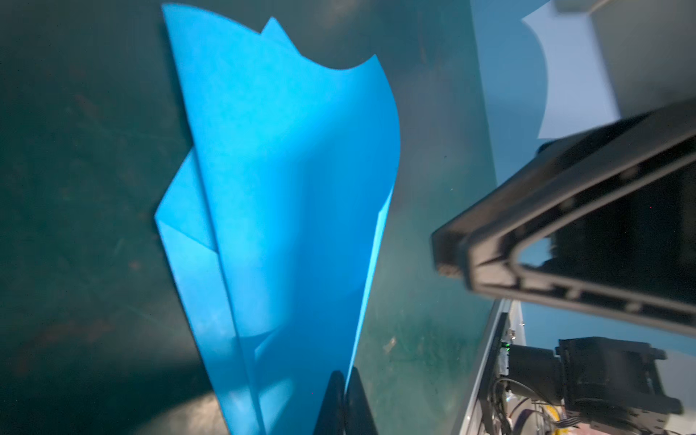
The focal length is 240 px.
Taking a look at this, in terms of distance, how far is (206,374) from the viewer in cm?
7.6

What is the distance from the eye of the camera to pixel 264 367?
0.09 metres

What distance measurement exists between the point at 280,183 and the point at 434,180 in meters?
0.17

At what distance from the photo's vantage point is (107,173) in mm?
63

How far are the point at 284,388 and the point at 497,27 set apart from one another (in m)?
0.63

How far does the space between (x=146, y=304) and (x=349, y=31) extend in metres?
0.16

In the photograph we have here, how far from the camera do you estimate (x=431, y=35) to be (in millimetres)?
258

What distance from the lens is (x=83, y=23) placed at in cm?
6.2

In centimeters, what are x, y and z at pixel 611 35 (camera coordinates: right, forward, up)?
(8.9, 8.2, 6.0)

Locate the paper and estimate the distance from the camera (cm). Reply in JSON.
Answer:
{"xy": [286, 189], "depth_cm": 9.4}

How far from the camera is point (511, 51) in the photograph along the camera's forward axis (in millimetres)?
455

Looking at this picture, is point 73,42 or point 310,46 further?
point 310,46

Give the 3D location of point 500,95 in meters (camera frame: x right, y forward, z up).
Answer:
(0.305, 0.476, 0.239)

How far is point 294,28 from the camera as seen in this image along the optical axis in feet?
0.36

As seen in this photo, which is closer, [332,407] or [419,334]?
[332,407]

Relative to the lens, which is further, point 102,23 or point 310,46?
point 310,46

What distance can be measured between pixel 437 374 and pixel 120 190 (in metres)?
0.23

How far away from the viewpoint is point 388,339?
0.15 metres
